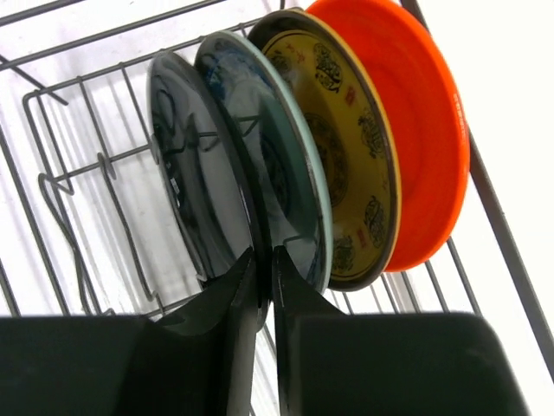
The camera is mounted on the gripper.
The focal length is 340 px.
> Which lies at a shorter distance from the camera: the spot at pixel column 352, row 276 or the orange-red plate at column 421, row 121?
The orange-red plate at column 421, row 121.
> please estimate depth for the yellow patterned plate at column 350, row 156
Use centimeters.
About 16.8 cm.
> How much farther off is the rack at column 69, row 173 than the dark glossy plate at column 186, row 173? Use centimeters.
About 7.0 cm.
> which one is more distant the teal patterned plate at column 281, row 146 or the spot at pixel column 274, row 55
The spot at pixel column 274, row 55.
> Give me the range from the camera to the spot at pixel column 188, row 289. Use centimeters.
About 25.8 cm.
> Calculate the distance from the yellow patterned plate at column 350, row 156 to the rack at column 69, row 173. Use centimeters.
About 20.9 cm.
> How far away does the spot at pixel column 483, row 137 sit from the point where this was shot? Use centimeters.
About 28.3 cm.
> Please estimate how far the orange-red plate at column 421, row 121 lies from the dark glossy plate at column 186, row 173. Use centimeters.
About 11.8 cm.
